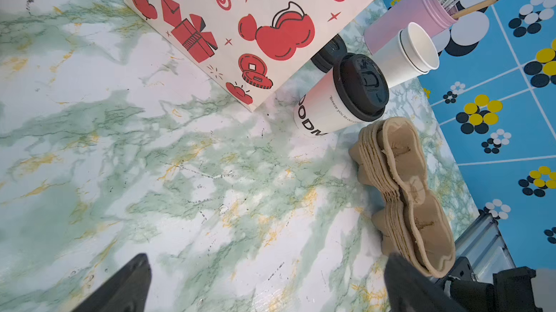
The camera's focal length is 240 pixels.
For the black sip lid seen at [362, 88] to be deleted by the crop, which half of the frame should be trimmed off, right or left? Right
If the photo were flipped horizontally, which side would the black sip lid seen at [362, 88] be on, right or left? Left
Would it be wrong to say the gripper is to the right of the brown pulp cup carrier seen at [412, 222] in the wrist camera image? Yes
